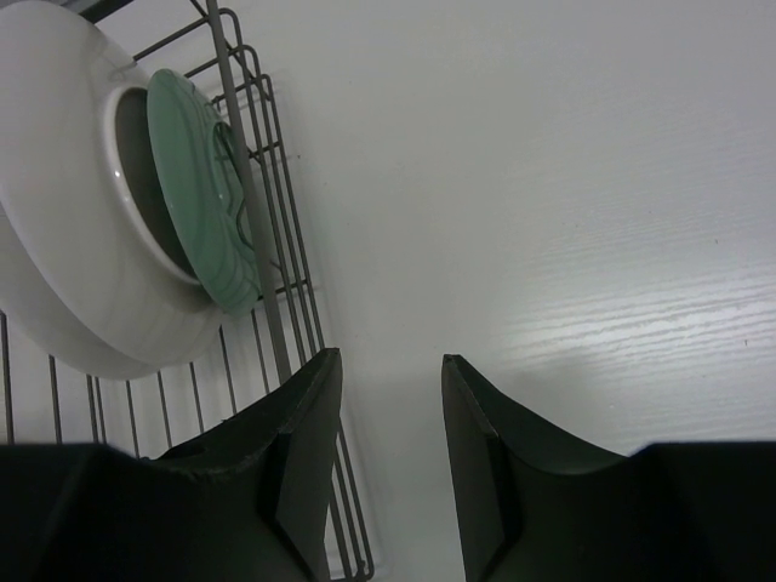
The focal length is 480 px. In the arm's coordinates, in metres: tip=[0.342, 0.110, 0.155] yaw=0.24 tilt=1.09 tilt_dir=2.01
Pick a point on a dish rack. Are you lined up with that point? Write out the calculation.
Dish rack: at (281, 255)
Spot straight below the gripper: (487, 379)
Offset right in the image: about -0.141 m
Offset up in the image: about 0.091 m
Image right, in the arm's axes = (cos(yaw), sin(yaw)) = (cos(0.24), sin(0.24)) = (0.971, 0.238)
Image up, in the arm's axes = (-sin(yaw), cos(yaw)) = (-0.238, 0.971)
Move = offset right * image right + offset up * image up = -0.141 * (0.971, 0.238) + 0.091 * (-0.238, 0.971) = (-0.159, 0.055) m
Goal = tip + move = (0.342, 0.110) + (-0.159, 0.055) = (0.183, 0.165) m
Distance to move = sqrt((-0.159)^2 + 0.055^2) = 0.168 m
Lined up (within 0.02 m)? 0.168 >= 0.02, so no
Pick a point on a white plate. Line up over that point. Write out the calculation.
White plate: at (68, 206)
Spot straight below the gripper: (487, 379)
Offset right in the image: about -0.142 m
Offset up in the image: about 0.071 m
Image right, in the arm's axes = (cos(yaw), sin(yaw)) = (cos(0.24), sin(0.24)) = (0.971, 0.238)
Image up, in the arm's axes = (-sin(yaw), cos(yaw)) = (-0.238, 0.971)
Move = offset right * image right + offset up * image up = -0.142 * (0.971, 0.238) + 0.071 * (-0.238, 0.971) = (-0.155, 0.035) m
Goal = tip + move = (0.342, 0.110) + (-0.155, 0.035) = (0.187, 0.145) m
Distance to move = sqrt((-0.155)^2 + 0.035^2) = 0.159 m
Lined up to begin with (within 0.02 m)? 0.159 >= 0.02, so no
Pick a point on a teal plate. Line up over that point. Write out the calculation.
Teal plate: at (192, 142)
Spot straight below the gripper: (487, 379)
Offset right in the image: about -0.125 m
Offset up in the image: about 0.121 m
Image right, in the arm's axes = (cos(yaw), sin(yaw)) = (cos(0.24), sin(0.24)) = (0.971, 0.238)
Image up, in the arm's axes = (-sin(yaw), cos(yaw)) = (-0.238, 0.971)
Move = offset right * image right + offset up * image up = -0.125 * (0.971, 0.238) + 0.121 * (-0.238, 0.971) = (-0.150, 0.088) m
Goal = tip + move = (0.342, 0.110) + (-0.150, 0.088) = (0.192, 0.198) m
Distance to move = sqrt((-0.150)^2 + 0.088^2) = 0.174 m
Lined up to begin with (within 0.02 m)? 0.174 >= 0.02, so no
